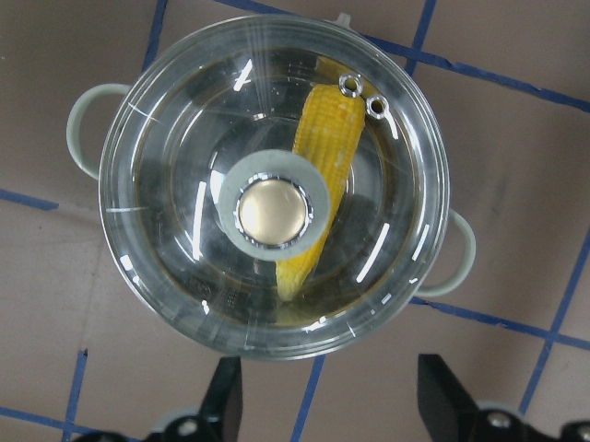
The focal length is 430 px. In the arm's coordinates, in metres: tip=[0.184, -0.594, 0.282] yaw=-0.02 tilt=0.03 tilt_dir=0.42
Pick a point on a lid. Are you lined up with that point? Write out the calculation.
Lid: pixel (165, 174)
Going straight down, the gripper lands at: (305, 267)
Offset right in the picture ~ -0.109 m
Offset up in the picture ~ 0.079 m
Picture right, in the arm's axes = (cos(yaw), sin(yaw)) = (cos(-0.02), sin(-0.02)) = (1.000, -0.020)
Picture up, in the arm's axes = (-sin(yaw), cos(yaw)) = (0.020, 1.000)
Move = offset right * picture right + offset up * picture up = -0.109 * (1.000, -0.020) + 0.079 * (0.020, 1.000) = (-0.107, 0.081) m
New position = tip + move = (0.184, -0.594) + (-0.107, 0.081) = (0.077, -0.513) m
Length of the move = sqrt((-0.107)**2 + 0.081**2) = 0.134 m
Lined up (within 0.02 m)? 0.134 >= 0.02, so no
